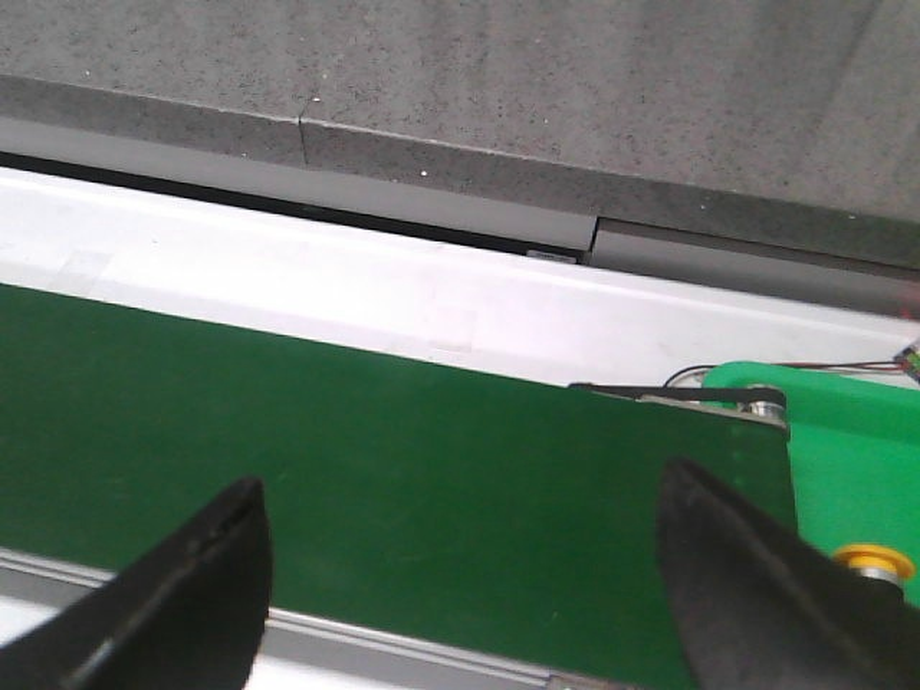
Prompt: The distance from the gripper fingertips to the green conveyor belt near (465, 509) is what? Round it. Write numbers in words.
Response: twenty-three centimetres

